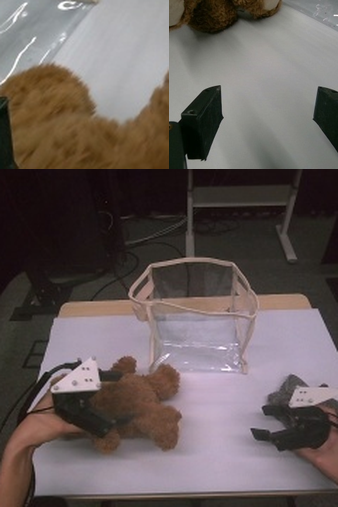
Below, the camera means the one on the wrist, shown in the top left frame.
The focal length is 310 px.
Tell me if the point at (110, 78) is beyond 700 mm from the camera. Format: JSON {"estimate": false}
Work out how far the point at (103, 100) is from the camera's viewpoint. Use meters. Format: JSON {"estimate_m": 0.315}
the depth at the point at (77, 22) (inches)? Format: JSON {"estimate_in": 15.6}
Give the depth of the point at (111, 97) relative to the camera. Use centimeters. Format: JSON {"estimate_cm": 31.5}
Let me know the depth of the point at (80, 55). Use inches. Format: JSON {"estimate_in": 14.2}
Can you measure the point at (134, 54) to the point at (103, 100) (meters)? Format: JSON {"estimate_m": 0.070}
